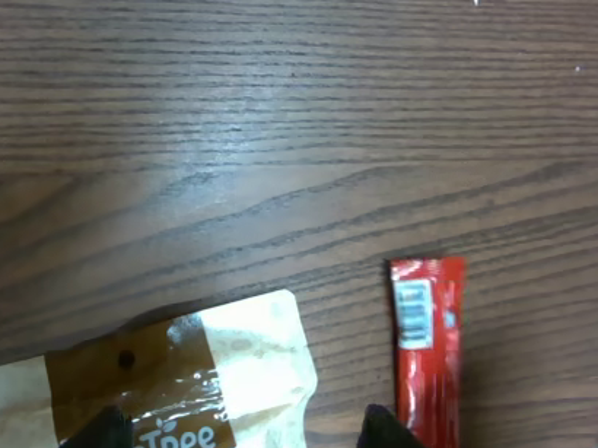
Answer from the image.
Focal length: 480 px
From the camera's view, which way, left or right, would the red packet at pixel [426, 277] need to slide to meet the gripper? left
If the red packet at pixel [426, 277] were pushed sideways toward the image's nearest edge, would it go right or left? right
